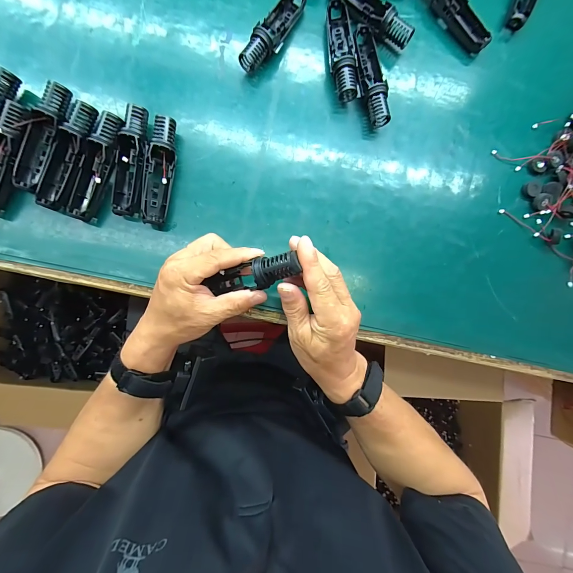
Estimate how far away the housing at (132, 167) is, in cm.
32.9
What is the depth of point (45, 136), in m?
0.30
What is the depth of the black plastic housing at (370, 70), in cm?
35.5
